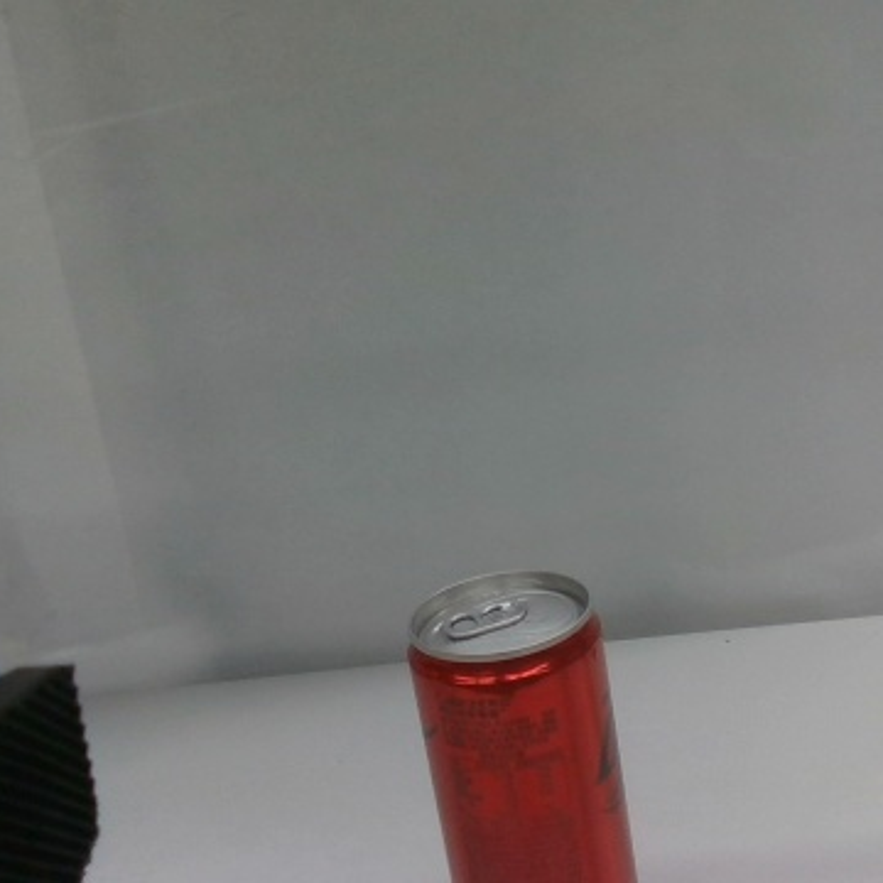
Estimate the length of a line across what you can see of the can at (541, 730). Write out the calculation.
Real size ~ 5.2 cm
Opposite edges: (428, 747), (615, 720)
Size in the image = sqrt((615 - 428)**2 + (747 - 720)**2) = 189 px
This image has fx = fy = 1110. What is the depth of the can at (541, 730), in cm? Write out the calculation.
Depth = focal length * real size / size in the image = 1110 * 5.2 / 189 = 30.5 cm
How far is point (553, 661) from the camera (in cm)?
29.0
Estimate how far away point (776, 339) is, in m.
0.569
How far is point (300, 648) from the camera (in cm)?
64.2
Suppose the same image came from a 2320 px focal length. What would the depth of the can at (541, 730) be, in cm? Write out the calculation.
Depth = focal length * real size / size in the image = 2320 * 5.2 / 189 = 63.8 cm
